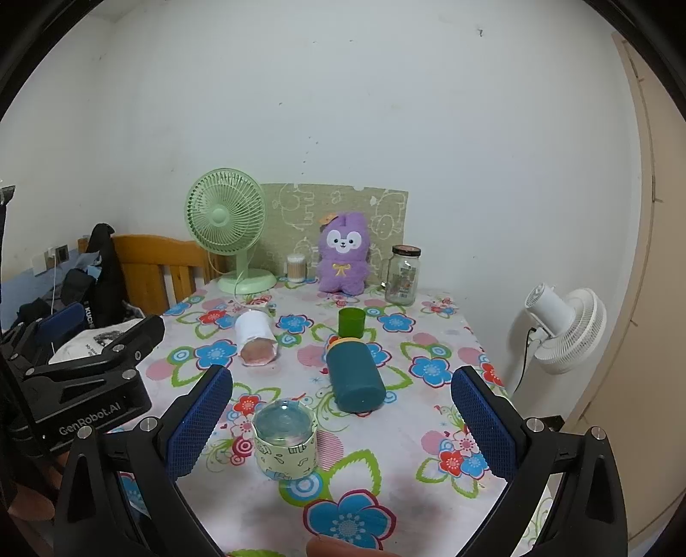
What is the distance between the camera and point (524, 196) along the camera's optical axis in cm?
64.3

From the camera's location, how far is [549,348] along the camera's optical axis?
0.599m

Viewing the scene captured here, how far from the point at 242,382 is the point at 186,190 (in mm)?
741

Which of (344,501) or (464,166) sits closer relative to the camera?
(344,501)

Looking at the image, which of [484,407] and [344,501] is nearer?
[484,407]

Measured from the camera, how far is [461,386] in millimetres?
95

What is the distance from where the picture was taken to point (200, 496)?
0.180m

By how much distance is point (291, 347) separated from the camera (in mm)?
463

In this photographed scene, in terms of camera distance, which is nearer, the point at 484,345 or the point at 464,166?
the point at 464,166

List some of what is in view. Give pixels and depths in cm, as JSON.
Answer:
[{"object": "tabletop", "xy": [412, 484], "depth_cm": 22.1}]

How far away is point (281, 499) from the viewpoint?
199 millimetres

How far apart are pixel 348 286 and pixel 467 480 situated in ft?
1.801

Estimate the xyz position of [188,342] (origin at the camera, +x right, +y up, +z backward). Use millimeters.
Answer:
(-296, -95, -444)

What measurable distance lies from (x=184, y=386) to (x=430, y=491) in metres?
0.363

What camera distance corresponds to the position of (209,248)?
0.619 m

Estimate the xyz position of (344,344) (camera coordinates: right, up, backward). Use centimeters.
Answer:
(0.4, -7.5, -38.3)

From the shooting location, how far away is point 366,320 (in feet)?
1.912

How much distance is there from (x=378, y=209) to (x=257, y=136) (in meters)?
0.439
